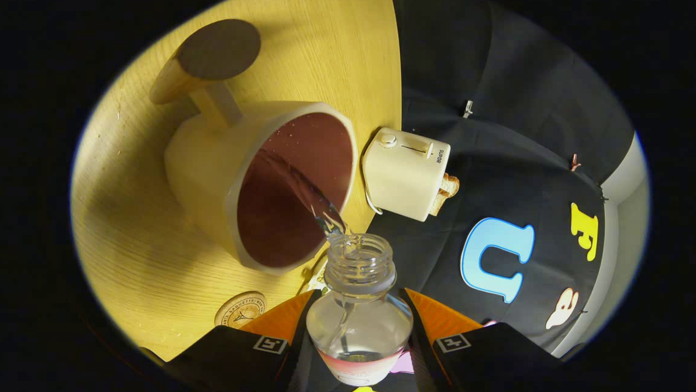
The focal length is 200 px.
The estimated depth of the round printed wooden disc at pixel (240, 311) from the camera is 0.188 m.
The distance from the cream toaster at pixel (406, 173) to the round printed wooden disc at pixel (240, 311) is 0.365 m.
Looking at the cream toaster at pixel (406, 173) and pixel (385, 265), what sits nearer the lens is pixel (385, 265).
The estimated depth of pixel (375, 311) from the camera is 0.084 m.
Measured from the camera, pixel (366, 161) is 0.375 m away.
